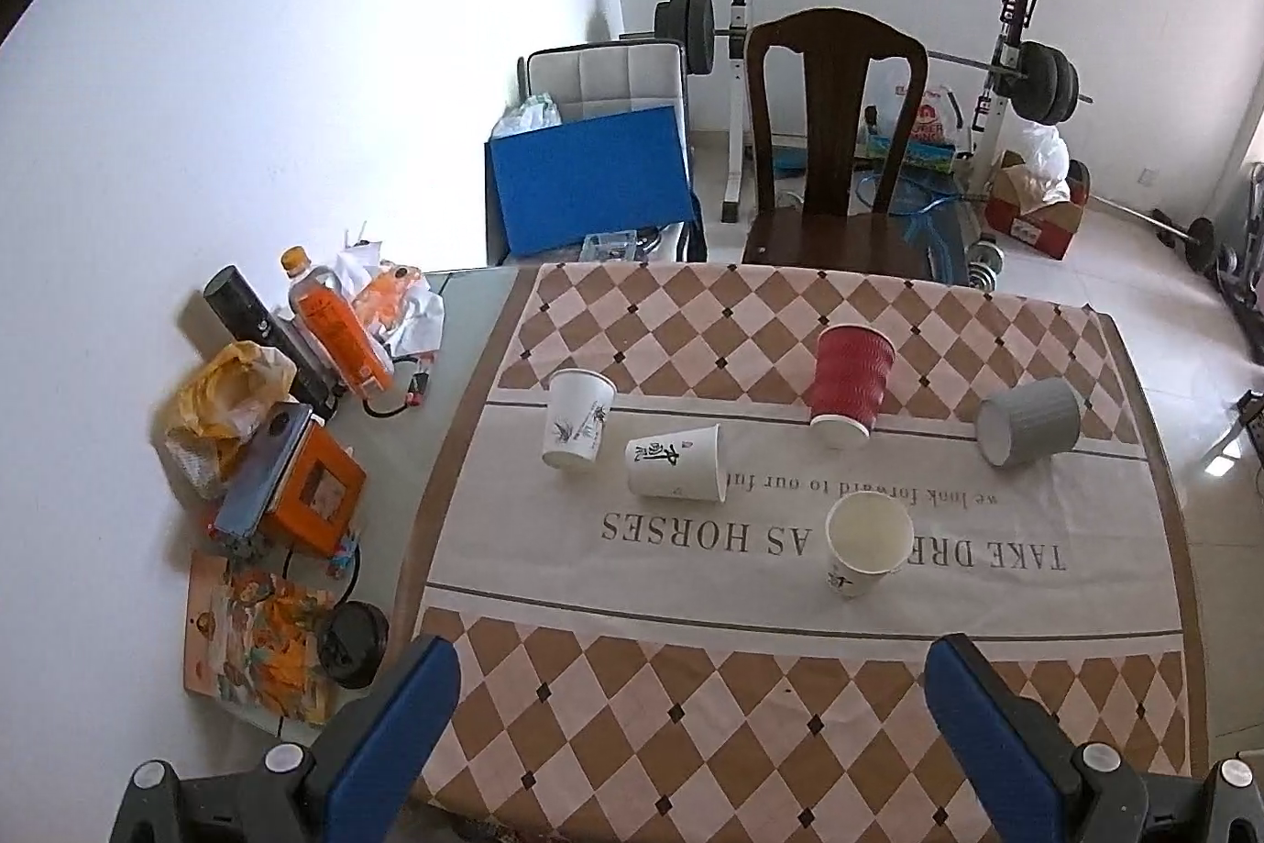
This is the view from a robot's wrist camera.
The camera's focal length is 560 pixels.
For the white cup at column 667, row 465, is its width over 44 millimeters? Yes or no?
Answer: yes
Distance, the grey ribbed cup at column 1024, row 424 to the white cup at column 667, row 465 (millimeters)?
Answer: 362
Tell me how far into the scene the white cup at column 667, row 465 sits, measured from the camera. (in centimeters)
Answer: 51.4
